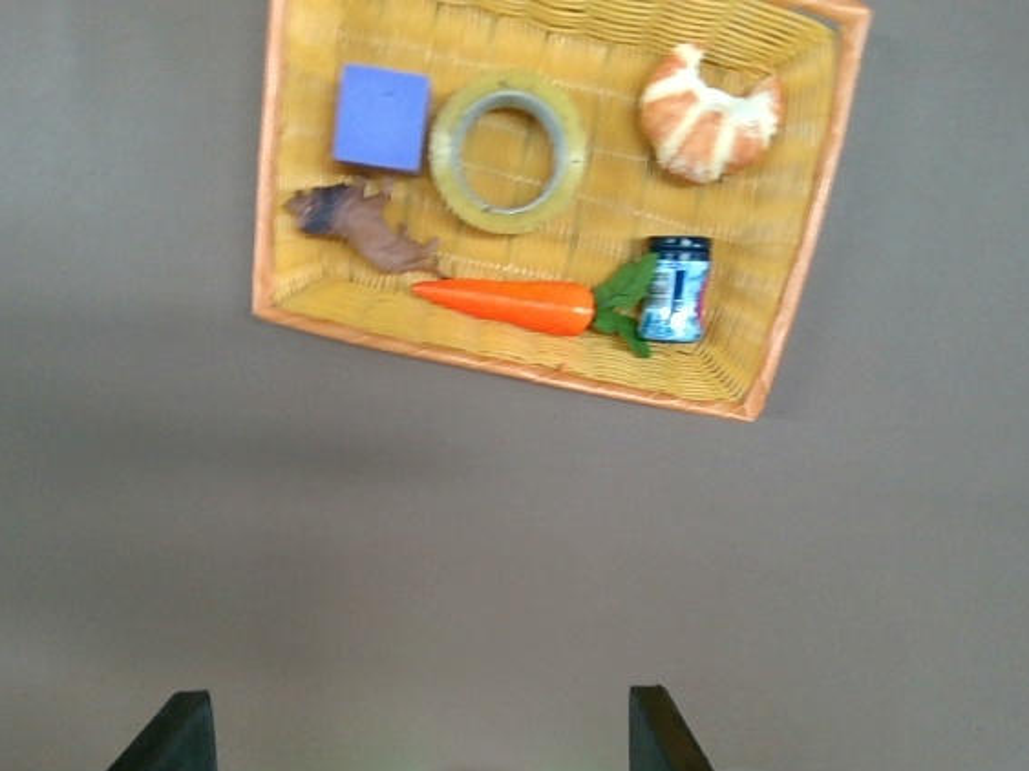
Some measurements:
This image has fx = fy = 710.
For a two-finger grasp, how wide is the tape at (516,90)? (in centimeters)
11 cm
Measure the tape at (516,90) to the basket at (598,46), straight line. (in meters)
0.08 m
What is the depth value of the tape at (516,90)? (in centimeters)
50 cm
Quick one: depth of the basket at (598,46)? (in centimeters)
52 cm
